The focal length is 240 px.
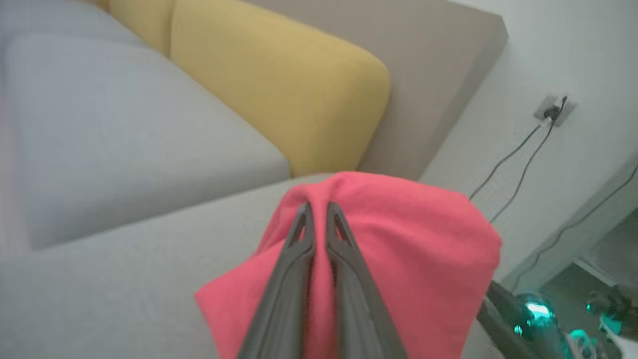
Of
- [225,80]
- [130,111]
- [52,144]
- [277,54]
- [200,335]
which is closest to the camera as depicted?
[200,335]

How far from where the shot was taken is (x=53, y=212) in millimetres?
379

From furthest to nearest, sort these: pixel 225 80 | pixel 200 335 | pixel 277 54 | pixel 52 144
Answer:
pixel 225 80, pixel 277 54, pixel 52 144, pixel 200 335

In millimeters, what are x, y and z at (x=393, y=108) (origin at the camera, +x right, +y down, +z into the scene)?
(266, -293, 869)

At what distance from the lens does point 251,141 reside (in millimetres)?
751

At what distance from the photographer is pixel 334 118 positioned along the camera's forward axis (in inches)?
29.33

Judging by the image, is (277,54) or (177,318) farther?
(277,54)

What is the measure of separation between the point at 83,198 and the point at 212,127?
0.381 meters

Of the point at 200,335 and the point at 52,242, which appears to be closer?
the point at 200,335

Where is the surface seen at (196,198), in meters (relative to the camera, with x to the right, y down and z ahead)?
(-0.277, 0.018, 0.544)

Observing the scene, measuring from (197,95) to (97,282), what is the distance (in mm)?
802

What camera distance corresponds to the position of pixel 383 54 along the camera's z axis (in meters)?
0.843

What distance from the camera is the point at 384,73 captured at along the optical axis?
0.797 m

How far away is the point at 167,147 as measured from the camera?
56.2 centimetres

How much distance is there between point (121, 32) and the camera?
1353 mm

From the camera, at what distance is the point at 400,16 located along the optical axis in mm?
779

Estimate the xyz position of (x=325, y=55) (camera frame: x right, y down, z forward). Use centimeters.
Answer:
(1.7, -37.8, 67.4)

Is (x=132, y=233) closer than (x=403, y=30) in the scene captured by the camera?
Yes

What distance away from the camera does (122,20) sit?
137.8cm

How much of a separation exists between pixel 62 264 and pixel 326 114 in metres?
0.639

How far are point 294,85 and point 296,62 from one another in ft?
0.218

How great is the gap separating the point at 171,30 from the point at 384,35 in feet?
3.172

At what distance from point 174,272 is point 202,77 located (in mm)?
953
